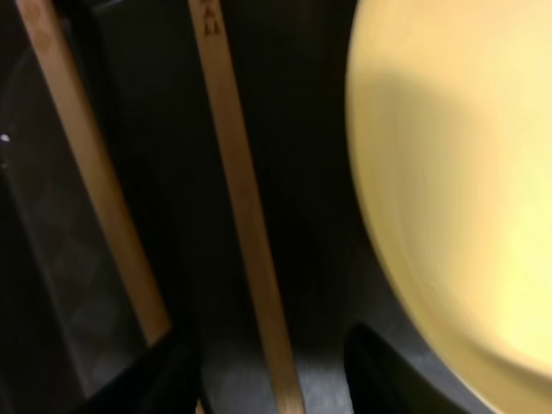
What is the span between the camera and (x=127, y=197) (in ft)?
0.349

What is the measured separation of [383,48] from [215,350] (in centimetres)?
9.3

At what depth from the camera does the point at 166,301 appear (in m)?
0.107

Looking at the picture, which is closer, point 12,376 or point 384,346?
point 384,346

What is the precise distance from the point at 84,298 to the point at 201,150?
0.183 ft

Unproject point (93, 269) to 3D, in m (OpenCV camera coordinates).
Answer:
(-0.053, 0.018, 0.108)

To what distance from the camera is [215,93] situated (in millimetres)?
95

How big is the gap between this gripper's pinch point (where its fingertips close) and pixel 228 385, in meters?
0.025

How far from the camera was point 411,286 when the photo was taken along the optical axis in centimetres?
9.2

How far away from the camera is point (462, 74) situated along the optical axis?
0.101 m

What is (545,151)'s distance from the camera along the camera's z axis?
0.334ft

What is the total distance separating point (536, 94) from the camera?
0.332 feet

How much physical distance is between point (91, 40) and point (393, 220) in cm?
9.8

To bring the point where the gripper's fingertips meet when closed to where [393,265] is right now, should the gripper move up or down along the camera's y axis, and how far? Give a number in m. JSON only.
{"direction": "up", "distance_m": 0.020}

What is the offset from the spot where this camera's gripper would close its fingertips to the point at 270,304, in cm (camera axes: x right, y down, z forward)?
(0.0, -0.8, 0.4)

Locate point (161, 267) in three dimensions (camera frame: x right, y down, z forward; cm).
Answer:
(-3.3, 1.7, 10.7)

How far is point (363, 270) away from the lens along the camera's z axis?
105mm

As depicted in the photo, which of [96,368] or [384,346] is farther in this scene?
[96,368]

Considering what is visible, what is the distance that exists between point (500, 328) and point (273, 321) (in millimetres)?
63

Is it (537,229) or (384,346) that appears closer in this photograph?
(384,346)

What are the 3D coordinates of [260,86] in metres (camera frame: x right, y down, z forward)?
(-0.004, -0.033, 0.104)

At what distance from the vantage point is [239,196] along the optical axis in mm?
96

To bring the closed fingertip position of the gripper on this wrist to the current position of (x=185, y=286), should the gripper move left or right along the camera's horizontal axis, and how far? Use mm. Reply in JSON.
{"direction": "left", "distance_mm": 24}

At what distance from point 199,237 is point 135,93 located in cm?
4.5

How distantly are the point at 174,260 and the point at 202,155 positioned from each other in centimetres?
3.1
